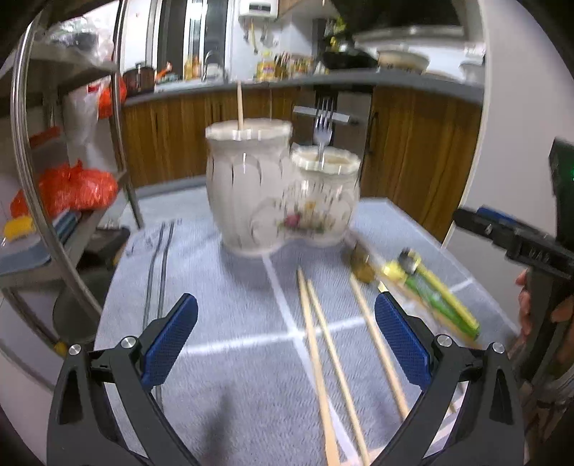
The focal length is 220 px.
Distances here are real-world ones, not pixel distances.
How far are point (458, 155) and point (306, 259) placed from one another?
45.2 centimetres

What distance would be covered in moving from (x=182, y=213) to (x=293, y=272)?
128.6cm

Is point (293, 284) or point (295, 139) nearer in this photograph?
point (293, 284)

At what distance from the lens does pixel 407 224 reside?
31.6cm

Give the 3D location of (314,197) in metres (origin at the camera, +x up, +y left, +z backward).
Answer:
(0.038, -0.030, -0.221)

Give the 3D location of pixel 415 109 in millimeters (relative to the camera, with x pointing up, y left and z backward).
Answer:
(338, -353, -445)

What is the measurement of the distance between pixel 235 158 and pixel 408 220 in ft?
0.955

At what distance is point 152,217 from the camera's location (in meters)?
1.264

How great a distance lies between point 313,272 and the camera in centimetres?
22.8

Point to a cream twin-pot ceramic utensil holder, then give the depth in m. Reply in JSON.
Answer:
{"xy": [280, 194], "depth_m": 0.202}

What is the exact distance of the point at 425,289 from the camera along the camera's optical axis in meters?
0.203

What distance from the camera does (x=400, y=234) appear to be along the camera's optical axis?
0.290 metres

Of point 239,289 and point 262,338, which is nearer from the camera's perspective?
point 262,338

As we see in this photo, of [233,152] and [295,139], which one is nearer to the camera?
[233,152]

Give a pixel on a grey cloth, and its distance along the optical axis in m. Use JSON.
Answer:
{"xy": [222, 323], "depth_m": 0.173}

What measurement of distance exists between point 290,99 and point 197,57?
1.247 meters

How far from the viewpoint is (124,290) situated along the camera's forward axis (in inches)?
7.32

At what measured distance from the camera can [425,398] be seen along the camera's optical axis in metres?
0.039

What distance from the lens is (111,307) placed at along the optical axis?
16.6cm

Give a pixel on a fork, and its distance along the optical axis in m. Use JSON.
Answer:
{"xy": [323, 125], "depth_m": 0.269}
